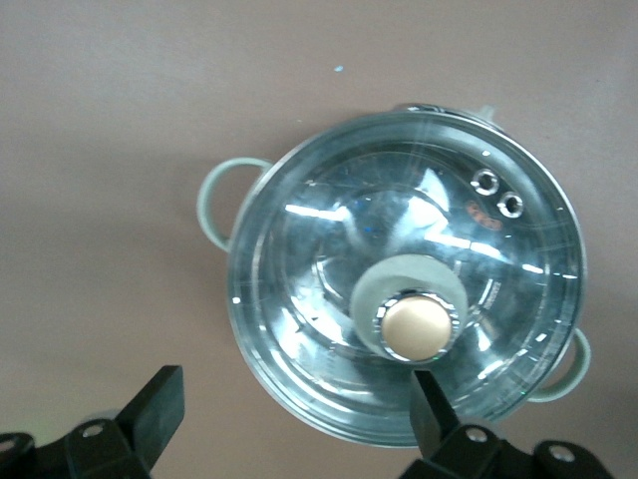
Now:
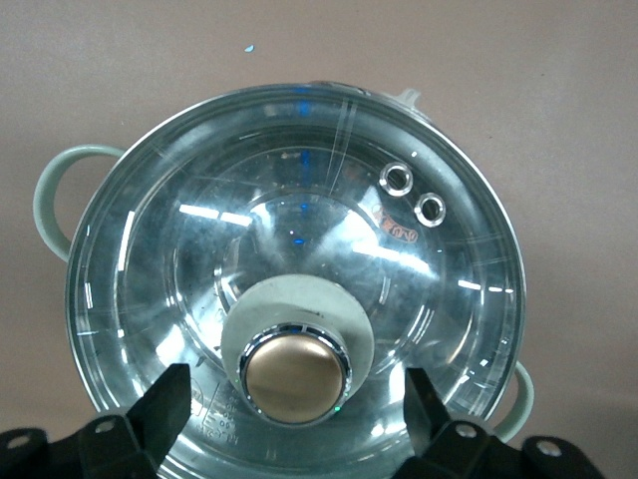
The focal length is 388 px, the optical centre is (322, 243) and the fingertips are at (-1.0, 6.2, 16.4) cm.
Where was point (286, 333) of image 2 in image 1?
[410, 295]
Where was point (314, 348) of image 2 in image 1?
[432, 306]
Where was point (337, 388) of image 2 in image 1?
[447, 335]
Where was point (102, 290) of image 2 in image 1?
[250, 274]
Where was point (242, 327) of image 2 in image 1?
[371, 294]
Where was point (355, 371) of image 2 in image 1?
[458, 324]
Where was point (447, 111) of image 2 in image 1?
[509, 116]
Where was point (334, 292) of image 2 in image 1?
[438, 267]
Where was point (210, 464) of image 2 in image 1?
[325, 405]
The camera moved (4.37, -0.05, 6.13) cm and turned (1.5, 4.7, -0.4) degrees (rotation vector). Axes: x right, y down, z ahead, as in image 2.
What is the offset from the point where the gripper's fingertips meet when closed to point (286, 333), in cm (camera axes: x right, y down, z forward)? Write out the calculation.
In image 1: (410, 295)
Lens distortion: small
Without the rotation = (410, 295) rotated by (-1.5, -4.7, 0.4) degrees = (377, 305)
Shift in x = 377 − 286 = 91 px
Pixels from centre = 377 − 322 = 55 px
Depth = (focal length × move right − pixels from centre × move ahead) / shift = (388 × 4.37 − 55 × 6.13) / 91 = (1695.56 − 337.15) / 91 = 1358.41 / 91 = 14.9 cm
Right of the camera = (x − centre x) × depth / focal length = (286 − 322) × 14.9 / 388 = -1.4 cm
Down from the camera = (y − centre y) × depth / focal length = (333 − 243) × 14.9 / 388 = 3.5 cm
Offset = (right, down, depth) − fingertips = (-1.4, 3.5, 14.9) − (-1.0, 6.2, 16.4) = (-0.4, -2.7, -1.5) cm
If I closed now, would that point be between the fingertips? no
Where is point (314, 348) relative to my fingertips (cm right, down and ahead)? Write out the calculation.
In image 1: (432, 306)
Lens distortion: small
Without the rotation = (432, 306) rotated by (-1.5, -4.7, 0.4) degrees = (398, 316)
Shift in x = 398 − 314 = 84 px
Pixels from centre = 398 − 322 = 76 px
Depth = (focal length × move right − pixels from centre × move ahead) / shift = (388 × 4.37 − 76 × 6.13) / 84 = (1695.56 − 465.88) / 84 = 1229.68 / 84 = 14.6 cm
Right of the camera = (x − centre x) × depth / focal length = (314 − 322) × 14.6 / 388 = -0.3 cm
Down from the camera = (y − centre y) × depth / focal length = (348 − 243) × 14.6 / 388 = 4.0 cm
Offset = (right, down, depth) − fingertips = (-0.3, 4.0, 14.6) − (-1.0, 6.2, 16.4) = (0.7, -2.2, -1.8) cm
If I closed now, would that point be between the fingertips? no
